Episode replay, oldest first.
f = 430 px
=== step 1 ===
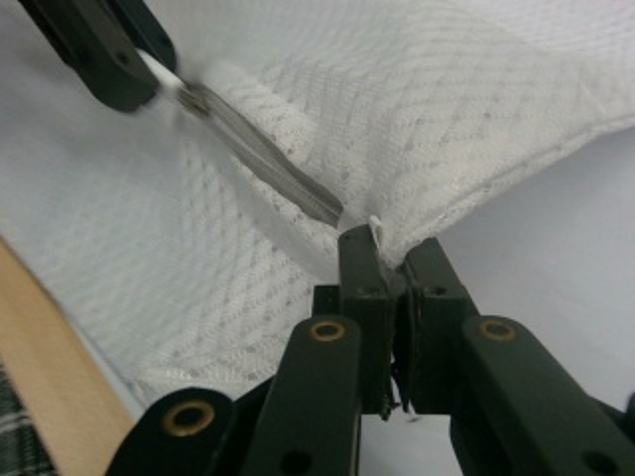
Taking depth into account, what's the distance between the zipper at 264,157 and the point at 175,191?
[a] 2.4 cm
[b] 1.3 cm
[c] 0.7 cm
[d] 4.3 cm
d
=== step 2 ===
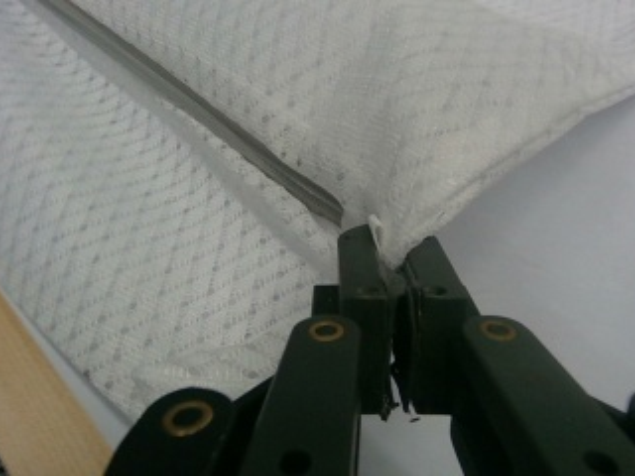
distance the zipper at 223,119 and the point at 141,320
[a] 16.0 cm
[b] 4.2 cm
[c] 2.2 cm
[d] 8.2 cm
d
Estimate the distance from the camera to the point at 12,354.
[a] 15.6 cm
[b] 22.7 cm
a
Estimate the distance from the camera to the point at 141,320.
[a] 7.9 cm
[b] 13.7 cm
b
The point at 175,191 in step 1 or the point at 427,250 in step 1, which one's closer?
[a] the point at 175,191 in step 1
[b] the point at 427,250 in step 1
b
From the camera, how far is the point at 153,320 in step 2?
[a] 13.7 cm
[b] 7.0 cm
a
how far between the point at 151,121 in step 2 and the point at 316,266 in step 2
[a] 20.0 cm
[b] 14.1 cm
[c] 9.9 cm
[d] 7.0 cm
c
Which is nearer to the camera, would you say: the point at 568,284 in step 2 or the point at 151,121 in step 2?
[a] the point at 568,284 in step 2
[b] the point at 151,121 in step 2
a
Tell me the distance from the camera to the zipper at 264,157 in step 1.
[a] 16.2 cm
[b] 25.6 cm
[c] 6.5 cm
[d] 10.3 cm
a
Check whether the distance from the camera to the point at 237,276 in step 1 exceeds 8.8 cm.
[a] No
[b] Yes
b
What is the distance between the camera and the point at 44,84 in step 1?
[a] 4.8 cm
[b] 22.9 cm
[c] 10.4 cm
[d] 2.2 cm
b
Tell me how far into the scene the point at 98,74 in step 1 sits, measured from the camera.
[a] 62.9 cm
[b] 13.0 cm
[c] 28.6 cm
b
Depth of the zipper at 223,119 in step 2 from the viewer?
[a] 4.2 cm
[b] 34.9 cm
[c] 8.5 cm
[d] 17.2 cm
d
